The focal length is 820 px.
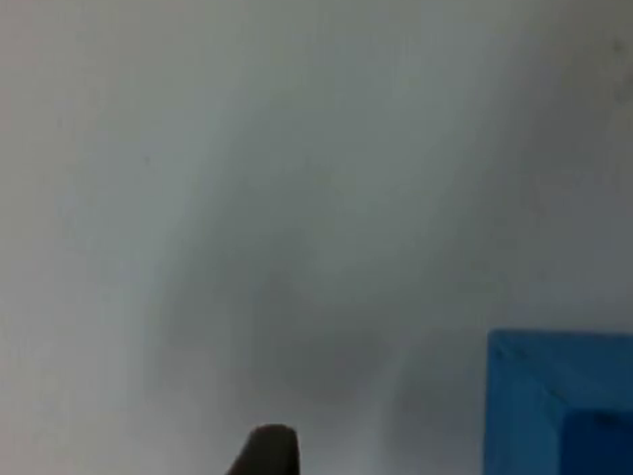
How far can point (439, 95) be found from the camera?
0.14m

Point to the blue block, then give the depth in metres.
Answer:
(625, 448), 0.096 metres

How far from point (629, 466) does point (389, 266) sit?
0.06 metres

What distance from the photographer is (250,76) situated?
0.15 metres

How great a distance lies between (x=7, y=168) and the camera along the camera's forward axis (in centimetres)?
14.9

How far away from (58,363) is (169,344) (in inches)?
0.80

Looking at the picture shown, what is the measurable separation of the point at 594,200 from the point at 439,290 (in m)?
0.03

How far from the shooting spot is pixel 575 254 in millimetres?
145

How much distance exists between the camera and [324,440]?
0.15 meters

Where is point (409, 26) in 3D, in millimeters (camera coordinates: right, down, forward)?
(16, -37, 145)

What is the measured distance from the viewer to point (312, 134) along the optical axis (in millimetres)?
147

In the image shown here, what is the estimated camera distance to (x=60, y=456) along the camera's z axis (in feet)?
0.50

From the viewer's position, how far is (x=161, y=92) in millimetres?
148

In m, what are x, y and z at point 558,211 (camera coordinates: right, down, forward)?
(0.043, -0.005, 0.145)
